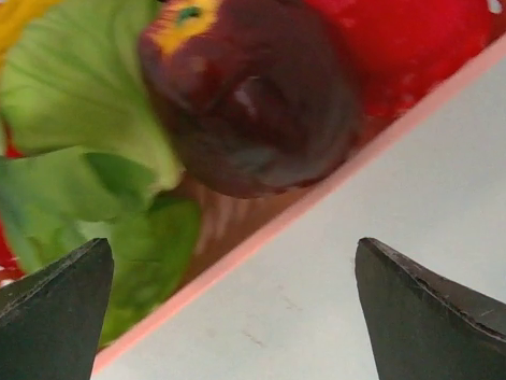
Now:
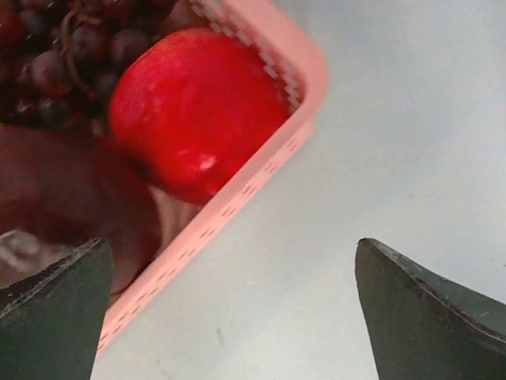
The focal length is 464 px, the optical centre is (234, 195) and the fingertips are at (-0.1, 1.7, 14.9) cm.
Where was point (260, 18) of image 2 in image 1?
out of view
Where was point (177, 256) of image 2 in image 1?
[383, 151]
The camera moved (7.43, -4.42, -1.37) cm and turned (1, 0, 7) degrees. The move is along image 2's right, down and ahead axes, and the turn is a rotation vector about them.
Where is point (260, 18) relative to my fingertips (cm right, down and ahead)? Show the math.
Match in image 1: out of view, so can't triangulate
Depth by eye ≈ 17.1 cm
Right of the camera = (x − centre x) × depth / focal length = (260 − 234) × 17.1 / 464 = 1.0 cm
Down from the camera = (y − centre y) × depth / focal length = (18 − 195) × 17.1 / 464 = -6.5 cm
Offset = (right, down, depth) − fingertips = (1.0, -6.5, 17.1) − (-0.1, 1.7, 14.9) = (1.1, -8.2, 2.2) cm
Is that point where the fingertips would close? no
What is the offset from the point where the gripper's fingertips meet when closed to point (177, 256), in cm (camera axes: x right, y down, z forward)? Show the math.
Match in image 1: (383, 151)
Lens distortion: small
Corrected for the turn = (383, 151) rotated by (-1, 0, -7) degrees = (377, 141)
Parallax in x = 377 − 177 = 200 px
Pixels from centre = 377 − 234 = 143 px
Depth = (focal length × move right − pixels from centre × move ahead) / parallax = (464 × 7.43 − 143 × (-1.37)) / 200 = (3447.52 − (-195.91)) / 200 = 3643.43 / 200 = 18.2 cm
Right of the camera = (x − centre x) × depth / focal length = (177 − 234) × 18.2 / 464 = -2.2 cm
Down from the camera = (y − centre y) × depth / focal length = (256 − 195) × 18.2 / 464 = 2.4 cm
Offset = (right, down, depth) − fingertips = (-2.2, 2.4, 18.2) − (-0.1, 1.7, 14.9) = (-2.1, 0.7, 3.3) cm
Is that point where the fingertips would close? no
